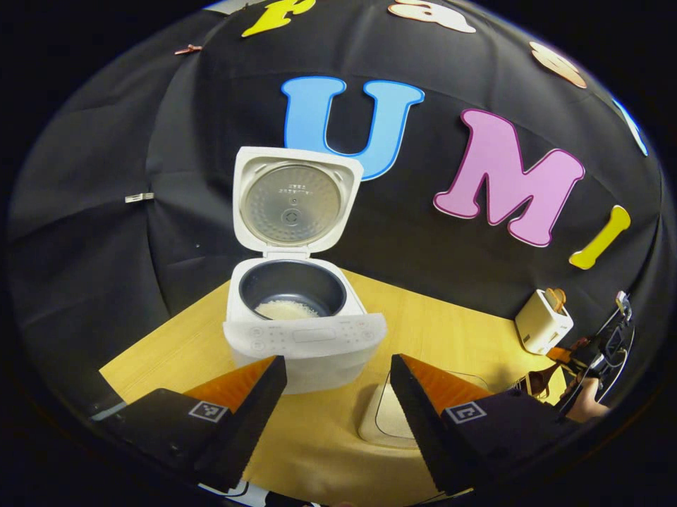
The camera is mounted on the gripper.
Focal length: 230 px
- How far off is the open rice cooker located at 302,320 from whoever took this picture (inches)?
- 11.1 inches
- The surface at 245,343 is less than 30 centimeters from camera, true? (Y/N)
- Y
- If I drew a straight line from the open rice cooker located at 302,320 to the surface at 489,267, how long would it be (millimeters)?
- 552 millimeters
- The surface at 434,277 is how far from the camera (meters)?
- 0.636 meters
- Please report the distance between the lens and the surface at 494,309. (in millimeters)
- 629 millimeters
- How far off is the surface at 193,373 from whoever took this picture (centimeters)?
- 30.0 centimeters
